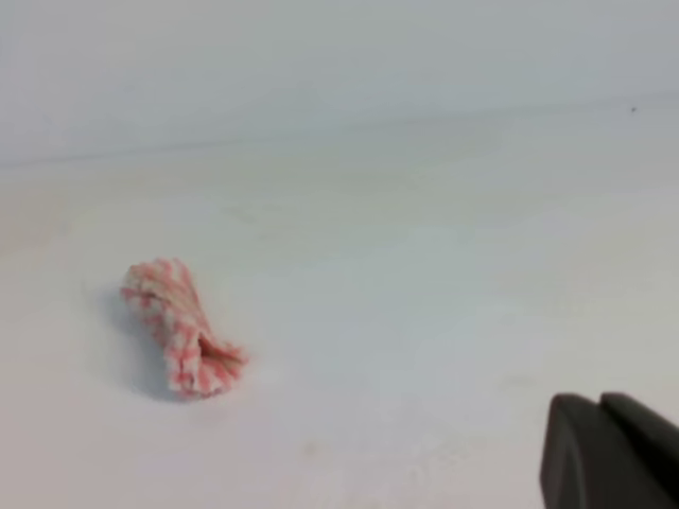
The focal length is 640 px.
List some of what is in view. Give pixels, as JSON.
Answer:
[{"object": "table", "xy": [424, 276]}, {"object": "rag", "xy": [178, 328]}]

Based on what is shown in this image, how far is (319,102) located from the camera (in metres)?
0.418
